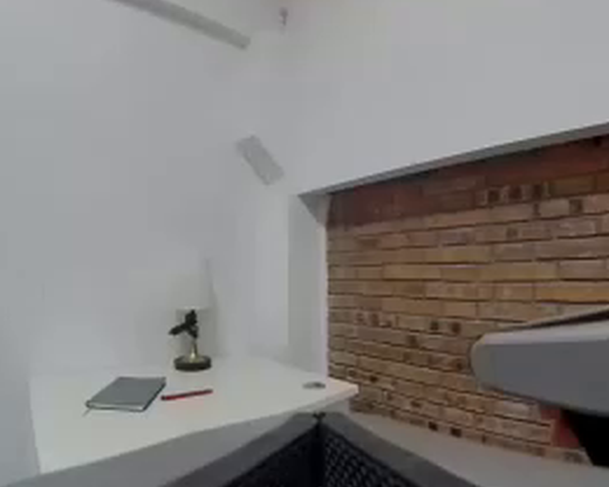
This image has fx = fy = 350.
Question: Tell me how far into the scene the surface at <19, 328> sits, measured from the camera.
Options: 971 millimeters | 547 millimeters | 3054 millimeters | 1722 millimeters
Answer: 971 millimeters

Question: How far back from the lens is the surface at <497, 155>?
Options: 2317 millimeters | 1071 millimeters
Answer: 1071 millimeters

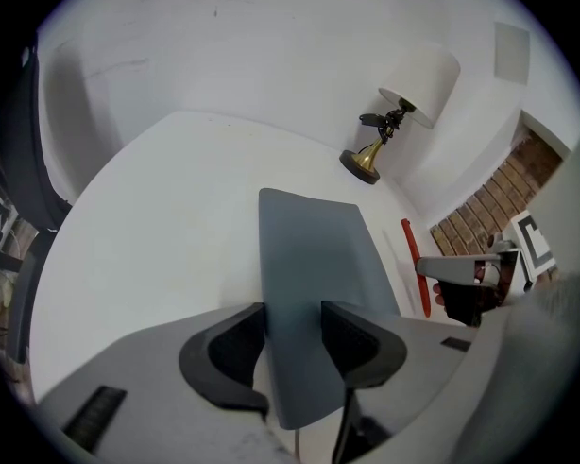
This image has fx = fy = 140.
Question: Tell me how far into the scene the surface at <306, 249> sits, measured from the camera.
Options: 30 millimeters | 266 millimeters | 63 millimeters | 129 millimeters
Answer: 129 millimeters

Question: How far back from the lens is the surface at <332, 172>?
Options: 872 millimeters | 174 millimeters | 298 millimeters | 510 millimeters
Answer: 298 millimeters

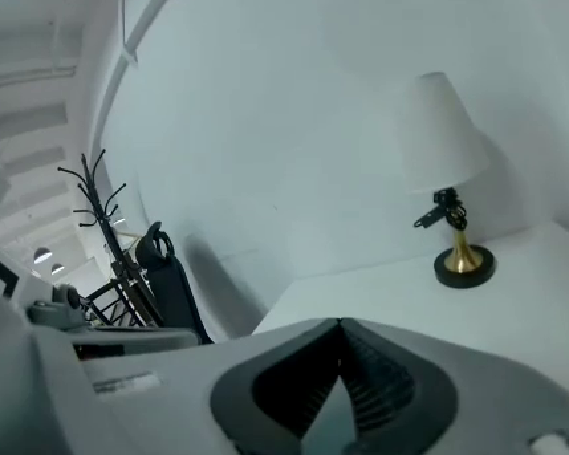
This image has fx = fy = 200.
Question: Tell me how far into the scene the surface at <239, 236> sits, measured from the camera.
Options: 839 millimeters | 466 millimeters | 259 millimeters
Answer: 839 millimeters

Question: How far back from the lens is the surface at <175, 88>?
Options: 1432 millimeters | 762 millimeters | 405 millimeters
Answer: 762 millimeters

